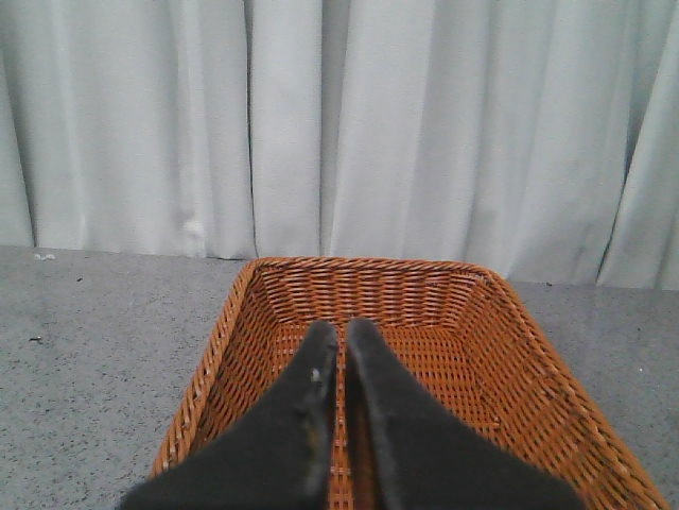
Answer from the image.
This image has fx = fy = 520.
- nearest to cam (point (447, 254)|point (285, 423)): Point (285, 423)
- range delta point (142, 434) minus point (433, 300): -14 centimetres
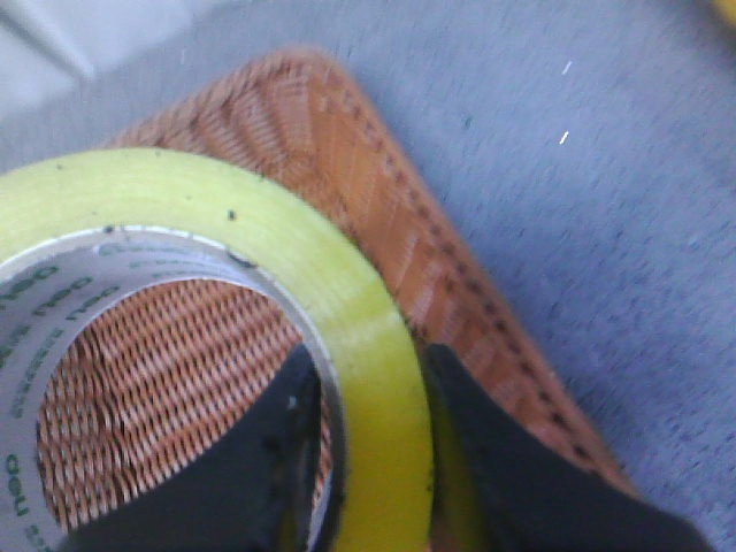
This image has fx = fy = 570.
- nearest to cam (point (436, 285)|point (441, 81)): Point (436, 285)
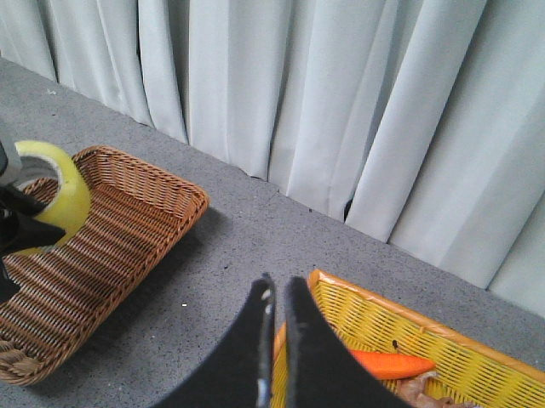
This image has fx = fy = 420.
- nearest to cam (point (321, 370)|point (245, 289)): Point (321, 370)
